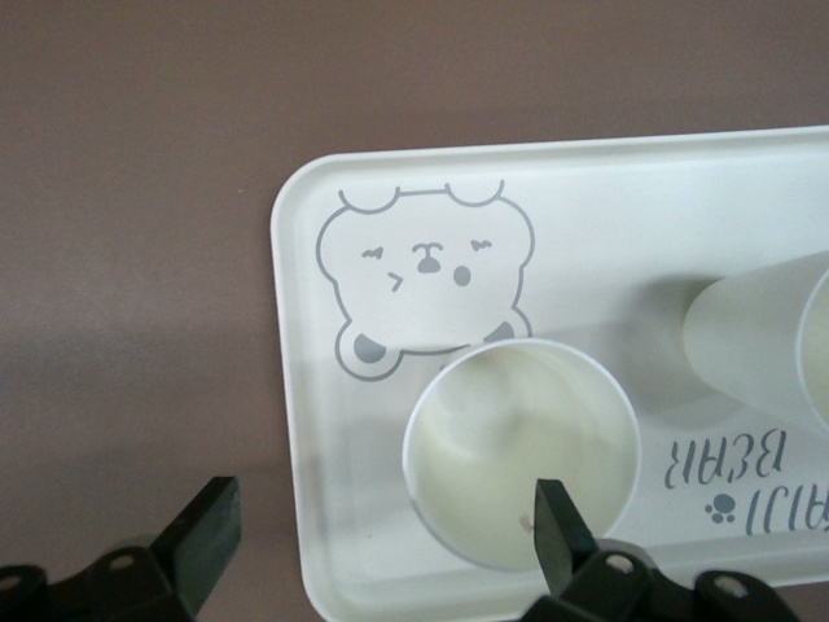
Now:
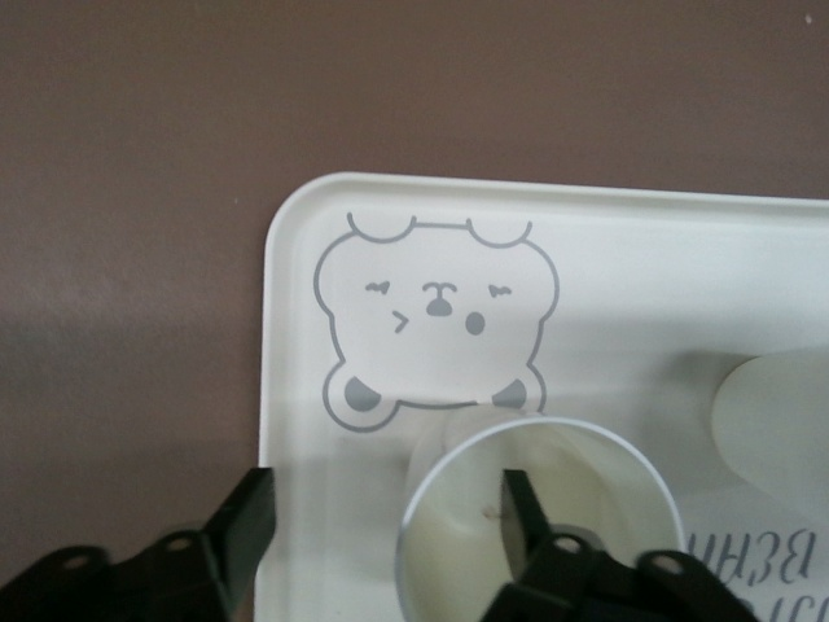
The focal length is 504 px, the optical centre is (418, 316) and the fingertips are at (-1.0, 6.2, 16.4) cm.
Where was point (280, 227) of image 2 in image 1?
[281, 210]
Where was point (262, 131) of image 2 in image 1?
[256, 126]
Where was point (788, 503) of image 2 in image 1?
[759, 407]
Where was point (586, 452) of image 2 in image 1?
[565, 376]
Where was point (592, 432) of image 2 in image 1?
[565, 355]
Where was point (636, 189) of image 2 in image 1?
[596, 139]
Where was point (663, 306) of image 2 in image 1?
[630, 242]
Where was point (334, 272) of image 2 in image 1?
[333, 244]
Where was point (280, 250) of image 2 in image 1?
[283, 230]
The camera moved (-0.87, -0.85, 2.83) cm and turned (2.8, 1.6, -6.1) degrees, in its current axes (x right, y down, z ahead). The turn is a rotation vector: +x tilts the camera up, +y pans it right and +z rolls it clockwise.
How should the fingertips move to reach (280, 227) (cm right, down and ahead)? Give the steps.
Same point in image 1: (281, 210)
Lens distortion: small
Without the rotation = (281, 210) rotated by (-2.8, -1.6, 6.1) degrees = (278, 220)
Shift in y = 220 - 227 = -7 px, too small to triangulate
Depth by eye ~ 19.7 cm
Right of the camera = (x - centre x) * depth / focal length = (280 - 418) * 19.7 / 504 = -5.4 cm
Down from the camera = (y - centre y) * depth / focal length = (227 - 316) * 19.7 / 504 = -3.5 cm
From the fingertips = (right, down, depth) - fingertips = (-5.4, -3.5, 19.7) - (-1.0, 6.2, 16.4) = (-4.4, -9.7, 3.3) cm
Between the fingers? no
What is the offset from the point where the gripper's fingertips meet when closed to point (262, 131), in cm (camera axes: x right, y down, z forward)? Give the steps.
Same point in image 1: (256, 126)
Lens distortion: small
Without the rotation = (256, 126) rotated by (-2.8, -1.6, 6.1) degrees = (263, 135)
Shift in y = 135 - 131 = 4 px, too small to triangulate
Depth by eye ~ 20.8 cm
Right of the camera = (x - centre x) * depth / focal length = (262 - 418) * 20.8 / 504 = -6.4 cm
Down from the camera = (y - centre y) * depth / focal length = (131 - 316) * 20.8 / 504 = -7.6 cm
From the fingertips = (right, down, depth) - fingertips = (-6.4, -7.6, 20.8) - (-1.0, 6.2, 16.4) = (-5.4, -13.8, 4.4) cm
Between the fingers? no
